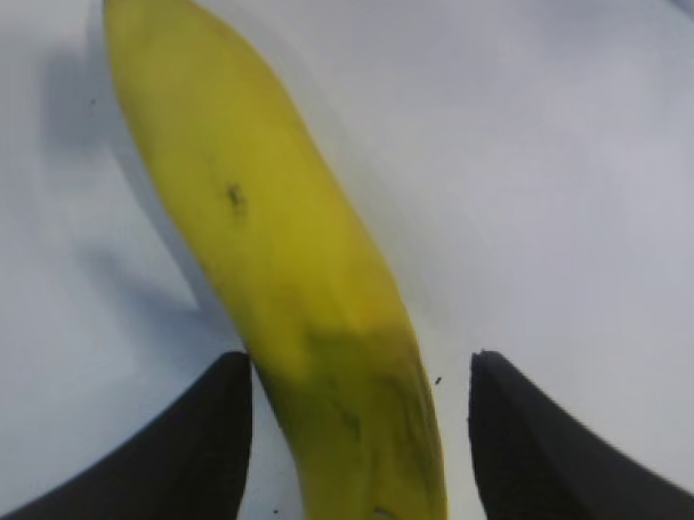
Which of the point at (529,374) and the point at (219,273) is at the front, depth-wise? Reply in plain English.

Of the point at (529,374) and the point at (219,273), the camera is closer to the point at (219,273).

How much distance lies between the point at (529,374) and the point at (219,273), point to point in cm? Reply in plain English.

The estimated distance from the point at (219,273) to the point at (529,374) is 8.7 cm.

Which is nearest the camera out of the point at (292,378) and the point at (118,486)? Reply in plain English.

Depth-wise, of the point at (292,378) and the point at (118,486), the nearer is the point at (118,486).

